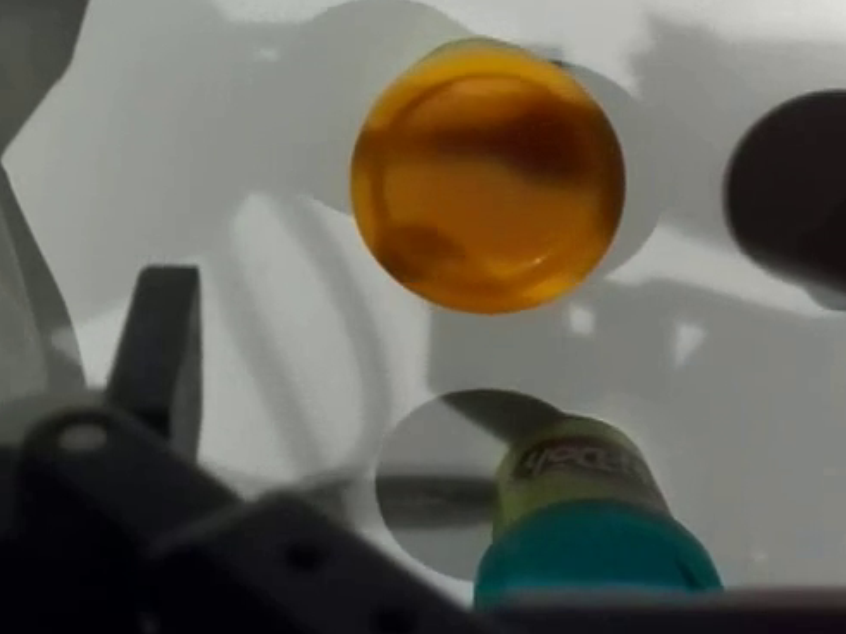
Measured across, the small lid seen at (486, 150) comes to 5.2 cm.
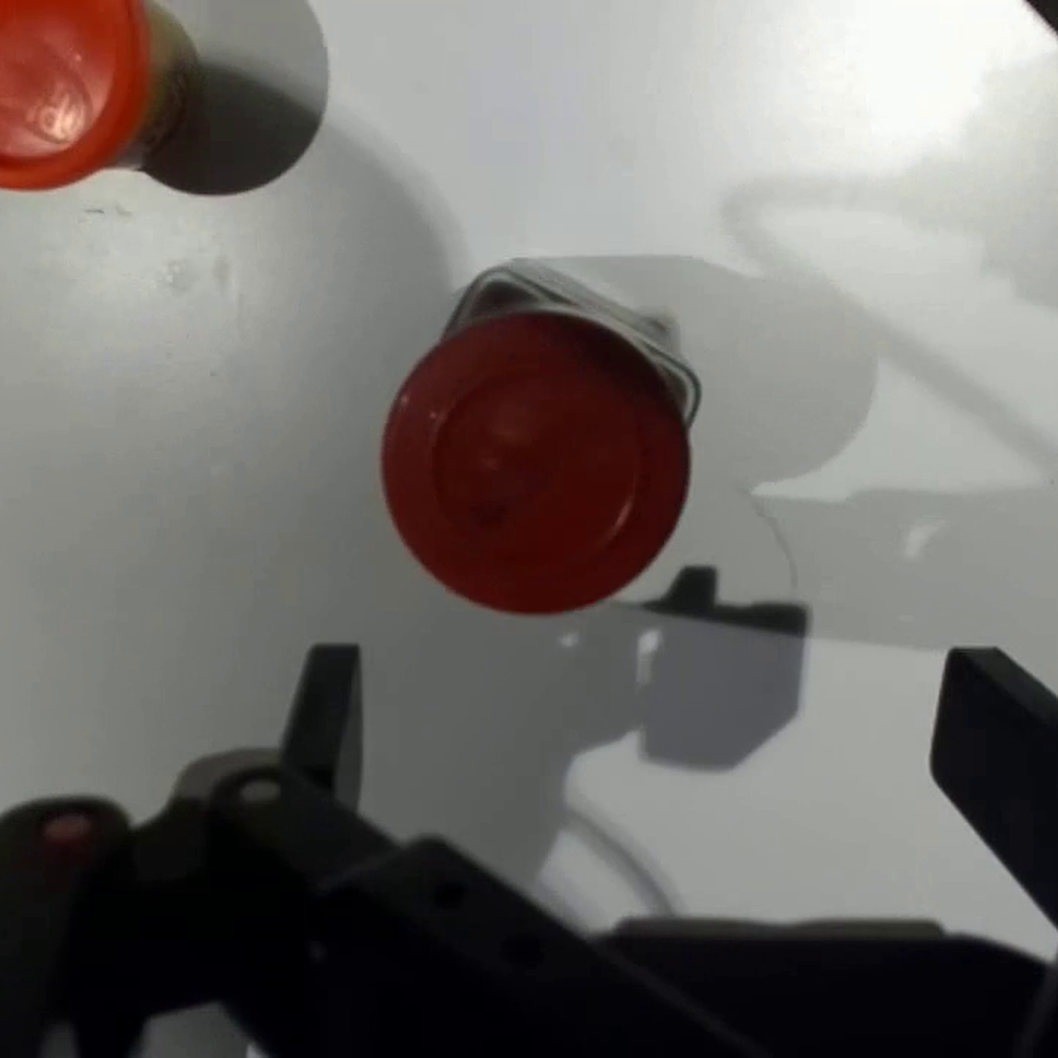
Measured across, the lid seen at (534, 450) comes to 4.3 cm.
